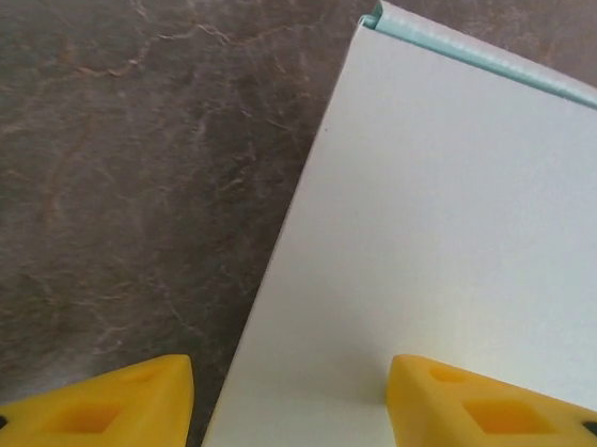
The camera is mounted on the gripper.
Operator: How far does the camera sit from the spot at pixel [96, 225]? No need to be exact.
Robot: 0.10 metres.
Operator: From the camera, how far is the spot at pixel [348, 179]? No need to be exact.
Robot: 0.09 metres.
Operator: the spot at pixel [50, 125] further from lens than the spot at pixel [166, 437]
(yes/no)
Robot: Yes.
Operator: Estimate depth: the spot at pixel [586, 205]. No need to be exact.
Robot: 0.10 metres.
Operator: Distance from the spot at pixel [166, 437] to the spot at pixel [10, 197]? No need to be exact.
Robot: 0.06 metres.
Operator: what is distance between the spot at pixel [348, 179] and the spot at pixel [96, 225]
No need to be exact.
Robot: 0.06 metres.
